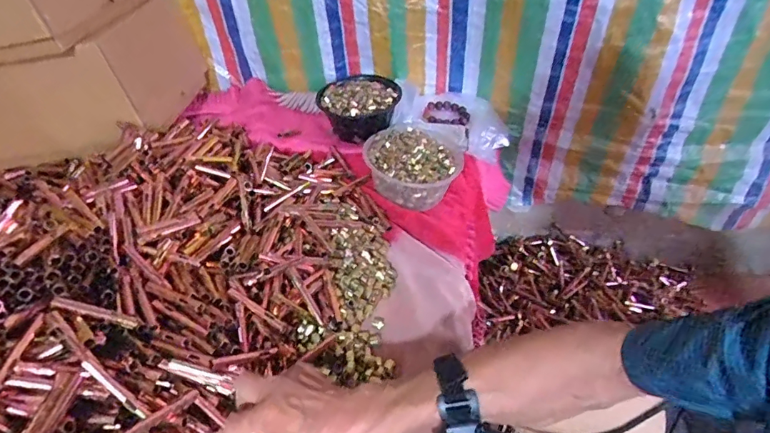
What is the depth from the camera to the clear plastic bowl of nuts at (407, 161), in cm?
78.7
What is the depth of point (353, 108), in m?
0.882
